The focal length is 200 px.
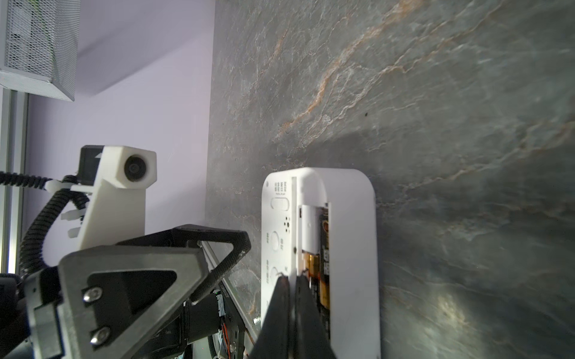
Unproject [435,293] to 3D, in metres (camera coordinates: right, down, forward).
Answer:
(0.073, 0.055, 0.100)

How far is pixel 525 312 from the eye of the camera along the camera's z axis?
0.075 meters

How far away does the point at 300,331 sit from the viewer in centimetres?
6.7

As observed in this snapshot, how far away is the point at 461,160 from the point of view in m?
0.093

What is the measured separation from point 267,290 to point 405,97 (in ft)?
0.453

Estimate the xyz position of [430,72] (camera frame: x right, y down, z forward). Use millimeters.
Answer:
(74, -49, 105)

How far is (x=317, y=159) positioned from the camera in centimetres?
17.7

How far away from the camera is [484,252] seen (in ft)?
0.280

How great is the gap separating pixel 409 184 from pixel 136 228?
184 millimetres

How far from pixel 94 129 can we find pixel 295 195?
24.88 inches

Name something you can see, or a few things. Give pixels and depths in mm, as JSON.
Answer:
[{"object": "black-and-gold battery", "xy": [323, 264], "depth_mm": 98}]

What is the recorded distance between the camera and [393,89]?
121 mm

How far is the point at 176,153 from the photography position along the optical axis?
578 millimetres

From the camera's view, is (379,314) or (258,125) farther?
(258,125)

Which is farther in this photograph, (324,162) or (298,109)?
(298,109)

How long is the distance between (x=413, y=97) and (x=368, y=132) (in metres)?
0.031

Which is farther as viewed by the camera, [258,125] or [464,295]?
[258,125]

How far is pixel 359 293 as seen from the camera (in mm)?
105
